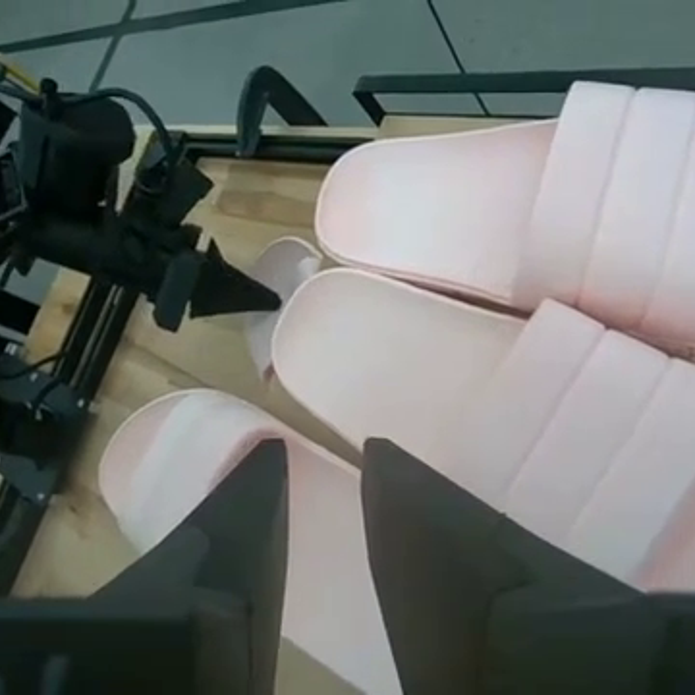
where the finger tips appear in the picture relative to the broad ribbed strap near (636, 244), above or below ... Below
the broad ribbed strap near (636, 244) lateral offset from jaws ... Right by 12.0 centimeters
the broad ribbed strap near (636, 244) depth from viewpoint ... 22.4 centimeters
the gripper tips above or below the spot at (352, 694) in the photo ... Above
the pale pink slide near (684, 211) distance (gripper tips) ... 18.6 centimeters
